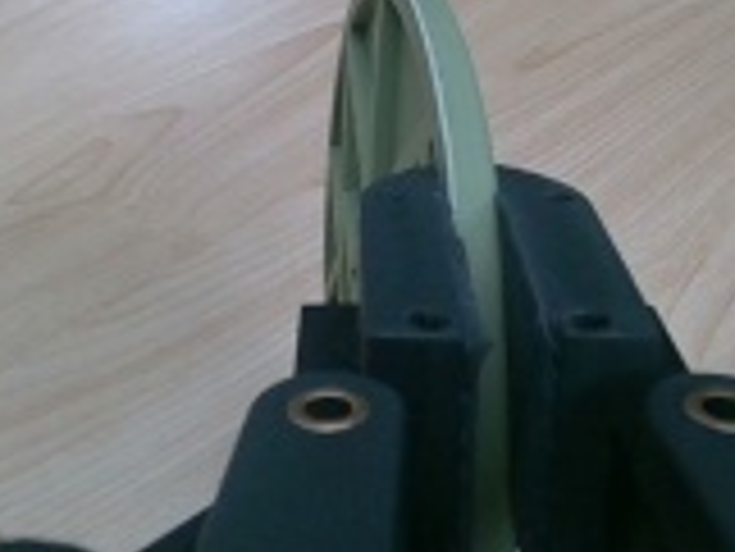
Operator: How much deeper does the spot at [623, 98] sit in the image than the spot at [198, 476] (centimetres)? Leave out the unit.
Robot: 9.3
Operator: Depth estimate for the spot at [225, 431], please. (Unit: centimetres) Leave out the unit.
Robot: 25.9
Operator: How far does the spot at [61, 66] lie from the point of view of this shot (centimetres)? Leave out the unit.
Robot: 32.1
Operator: distance from camera to the spot at [198, 285] (centimetres)? Leave out the unit.
Robot: 28.2
Operator: Estimate the true distance between the spot at [184, 234] and the spot at [198, 476]. (Unit: centimetres) Leave out the unit.
Robot: 7.4
Operator: Camera-to-spot at [143, 312] range (centimetres)? Leave out the unit.
Robot: 27.5
Operator: What's the distance from my viewpoint to the spot at [184, 234] (centimetres)? Leave out the unit.
Robot: 29.1
